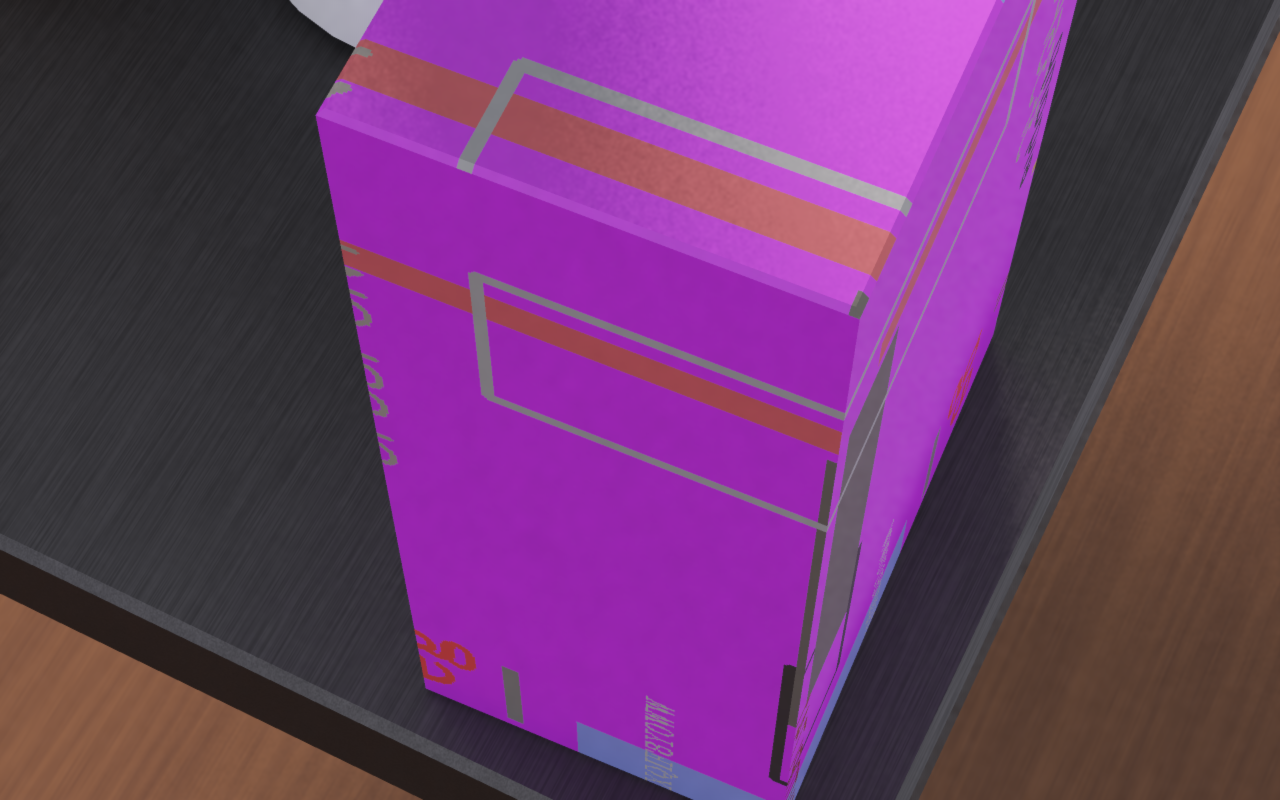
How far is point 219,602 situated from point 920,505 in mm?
121

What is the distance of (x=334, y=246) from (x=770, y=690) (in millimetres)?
145

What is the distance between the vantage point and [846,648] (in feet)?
1.364

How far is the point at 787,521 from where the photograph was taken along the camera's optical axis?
12.75 inches

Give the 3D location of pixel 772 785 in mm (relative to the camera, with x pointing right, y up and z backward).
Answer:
(21, -60, -407)

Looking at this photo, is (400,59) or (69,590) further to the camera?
(69,590)

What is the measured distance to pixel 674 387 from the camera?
30.6 centimetres

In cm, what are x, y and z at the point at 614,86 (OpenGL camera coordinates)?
(-0.3, 3.4, -28.7)

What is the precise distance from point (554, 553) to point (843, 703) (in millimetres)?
91

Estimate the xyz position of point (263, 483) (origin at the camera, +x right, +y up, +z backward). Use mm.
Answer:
(-65, -14, -456)

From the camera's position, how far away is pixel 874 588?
1.394ft

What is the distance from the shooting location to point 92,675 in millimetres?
1409

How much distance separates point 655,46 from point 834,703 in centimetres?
17.3

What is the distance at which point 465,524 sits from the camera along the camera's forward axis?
1.210 ft

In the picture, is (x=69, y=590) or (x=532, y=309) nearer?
(x=532, y=309)

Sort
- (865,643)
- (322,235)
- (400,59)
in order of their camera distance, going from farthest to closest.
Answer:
(322,235)
(865,643)
(400,59)

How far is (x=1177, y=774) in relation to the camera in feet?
4.544

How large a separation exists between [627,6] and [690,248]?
3.2 cm

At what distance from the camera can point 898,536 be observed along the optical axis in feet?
1.419

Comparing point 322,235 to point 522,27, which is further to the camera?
point 322,235

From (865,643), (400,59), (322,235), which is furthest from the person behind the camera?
(322,235)

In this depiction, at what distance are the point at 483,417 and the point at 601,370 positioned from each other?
0.030 metres

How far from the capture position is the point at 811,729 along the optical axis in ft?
1.342
